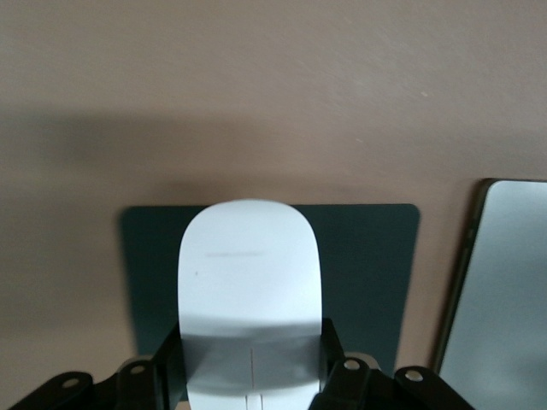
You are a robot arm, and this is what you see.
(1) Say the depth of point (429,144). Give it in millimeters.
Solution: 220 mm
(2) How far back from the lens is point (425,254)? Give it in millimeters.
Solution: 248 mm
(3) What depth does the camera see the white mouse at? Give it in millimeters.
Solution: 138 mm
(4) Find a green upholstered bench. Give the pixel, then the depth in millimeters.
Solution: green upholstered bench not visible
